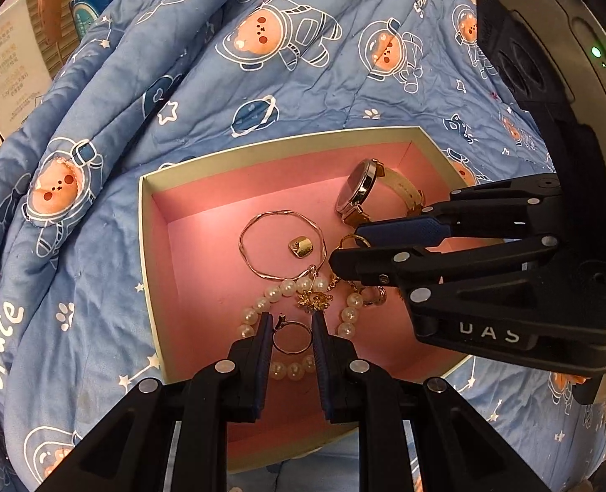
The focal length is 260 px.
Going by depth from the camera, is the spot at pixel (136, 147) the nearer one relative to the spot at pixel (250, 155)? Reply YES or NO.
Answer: NO
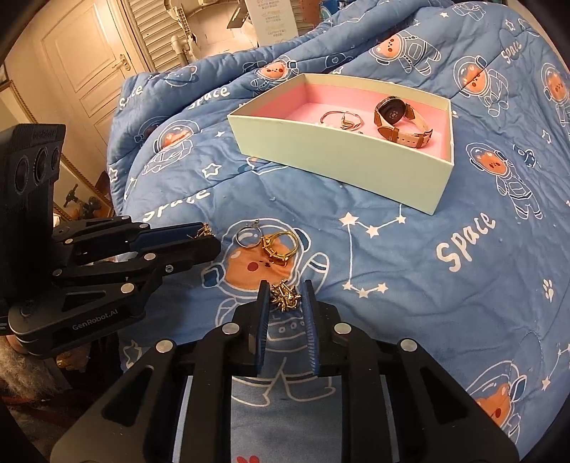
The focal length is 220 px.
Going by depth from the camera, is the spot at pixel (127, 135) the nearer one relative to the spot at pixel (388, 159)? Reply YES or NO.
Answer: NO
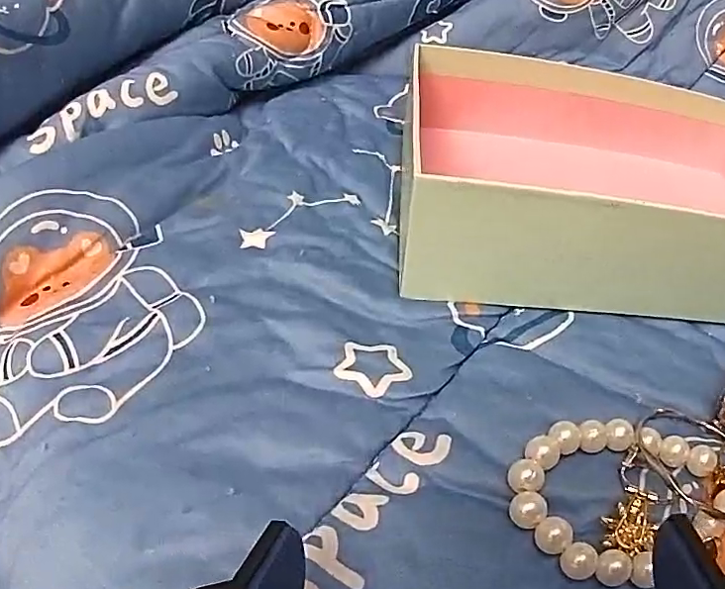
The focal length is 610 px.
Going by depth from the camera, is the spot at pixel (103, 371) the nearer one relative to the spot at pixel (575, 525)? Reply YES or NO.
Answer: NO
